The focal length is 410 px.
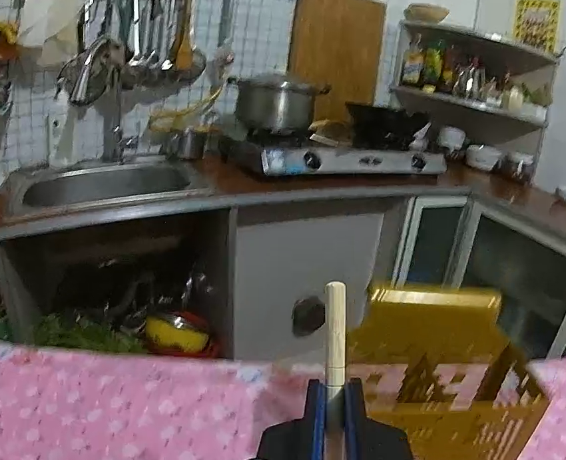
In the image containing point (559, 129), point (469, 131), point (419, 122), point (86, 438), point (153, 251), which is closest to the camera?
point (86, 438)

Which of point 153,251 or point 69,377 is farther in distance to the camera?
point 153,251

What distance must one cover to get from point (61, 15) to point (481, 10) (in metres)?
1.938

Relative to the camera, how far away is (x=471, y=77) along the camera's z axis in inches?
60.57

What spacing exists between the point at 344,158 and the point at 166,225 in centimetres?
53.1

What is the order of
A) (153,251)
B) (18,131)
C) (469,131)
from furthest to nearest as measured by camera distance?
(469,131) → (18,131) → (153,251)

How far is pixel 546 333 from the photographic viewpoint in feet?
3.770

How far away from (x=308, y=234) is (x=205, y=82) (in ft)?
2.209

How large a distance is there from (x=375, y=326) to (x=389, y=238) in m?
1.097

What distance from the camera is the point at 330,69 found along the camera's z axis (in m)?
1.573

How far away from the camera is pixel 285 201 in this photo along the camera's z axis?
1038 mm

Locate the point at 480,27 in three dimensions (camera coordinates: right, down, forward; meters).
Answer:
(0.991, -1.124, 1.821)

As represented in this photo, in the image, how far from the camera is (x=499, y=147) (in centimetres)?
179.7

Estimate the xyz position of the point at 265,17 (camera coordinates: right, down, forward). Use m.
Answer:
(-0.085, -0.795, 1.395)

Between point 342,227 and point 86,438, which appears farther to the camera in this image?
point 342,227

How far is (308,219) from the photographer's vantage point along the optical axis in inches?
46.32

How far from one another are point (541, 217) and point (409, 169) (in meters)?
0.468

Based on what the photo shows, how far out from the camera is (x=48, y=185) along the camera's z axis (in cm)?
101.6

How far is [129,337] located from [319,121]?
1.076 m

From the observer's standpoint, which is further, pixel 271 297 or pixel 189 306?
pixel 189 306

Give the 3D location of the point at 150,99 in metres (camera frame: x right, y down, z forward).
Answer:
(-0.453, -0.450, 1.306)

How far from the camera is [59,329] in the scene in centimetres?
105.8

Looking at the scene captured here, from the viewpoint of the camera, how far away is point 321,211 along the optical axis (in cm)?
118.9
